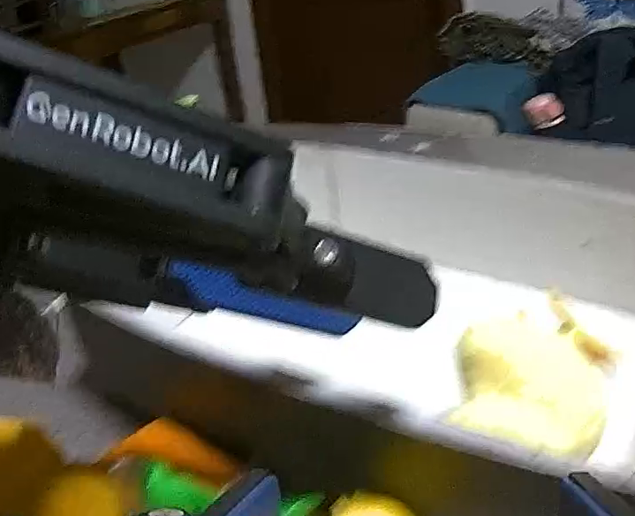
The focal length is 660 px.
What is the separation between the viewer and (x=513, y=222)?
35.8 centimetres

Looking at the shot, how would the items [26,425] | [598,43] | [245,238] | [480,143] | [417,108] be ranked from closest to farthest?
[245,238] < [26,425] < [480,143] < [598,43] < [417,108]

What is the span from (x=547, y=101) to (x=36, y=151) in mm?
1282

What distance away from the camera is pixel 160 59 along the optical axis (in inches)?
109.34

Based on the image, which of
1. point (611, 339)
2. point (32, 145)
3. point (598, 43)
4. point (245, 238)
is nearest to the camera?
point (32, 145)

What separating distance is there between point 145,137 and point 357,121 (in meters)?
2.620

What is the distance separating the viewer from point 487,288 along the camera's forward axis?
14.78 inches

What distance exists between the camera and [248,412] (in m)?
0.247

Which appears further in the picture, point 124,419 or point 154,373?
point 124,419

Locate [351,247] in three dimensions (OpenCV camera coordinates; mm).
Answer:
(8, -2, 151)

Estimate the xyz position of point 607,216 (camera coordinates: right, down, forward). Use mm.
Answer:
(150, -24, 319)

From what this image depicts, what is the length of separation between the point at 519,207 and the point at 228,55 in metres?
2.423

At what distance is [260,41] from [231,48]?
6.10 inches

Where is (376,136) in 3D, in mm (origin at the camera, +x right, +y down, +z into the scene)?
(60, -129, 688)

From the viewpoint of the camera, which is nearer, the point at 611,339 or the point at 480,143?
the point at 611,339

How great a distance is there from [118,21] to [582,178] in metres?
1.982

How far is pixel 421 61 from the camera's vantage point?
7.861ft

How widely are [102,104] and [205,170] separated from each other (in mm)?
21

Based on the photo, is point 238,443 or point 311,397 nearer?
point 311,397

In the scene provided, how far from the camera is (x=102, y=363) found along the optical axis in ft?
1.067

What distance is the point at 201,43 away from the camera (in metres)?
2.628

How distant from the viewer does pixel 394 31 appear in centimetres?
240.6

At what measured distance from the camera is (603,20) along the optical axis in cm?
148.0
